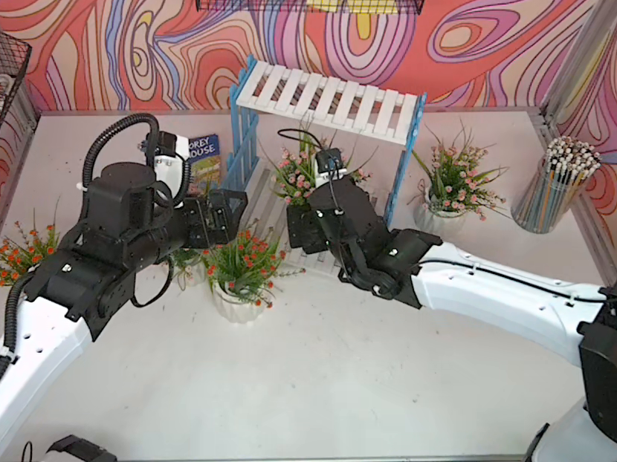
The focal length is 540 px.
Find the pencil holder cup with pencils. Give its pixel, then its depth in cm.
(563, 166), 90.3 cm
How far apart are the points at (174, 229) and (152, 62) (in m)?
0.619
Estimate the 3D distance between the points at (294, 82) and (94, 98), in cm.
55.0
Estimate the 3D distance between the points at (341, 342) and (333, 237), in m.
0.315
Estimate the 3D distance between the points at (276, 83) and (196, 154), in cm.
29.4
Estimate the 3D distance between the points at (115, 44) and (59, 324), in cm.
76.7
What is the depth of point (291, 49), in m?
1.149
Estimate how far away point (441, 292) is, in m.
0.567
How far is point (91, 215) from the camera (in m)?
0.549
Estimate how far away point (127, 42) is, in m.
1.130
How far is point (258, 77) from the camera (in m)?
0.898
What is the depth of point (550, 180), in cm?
93.6
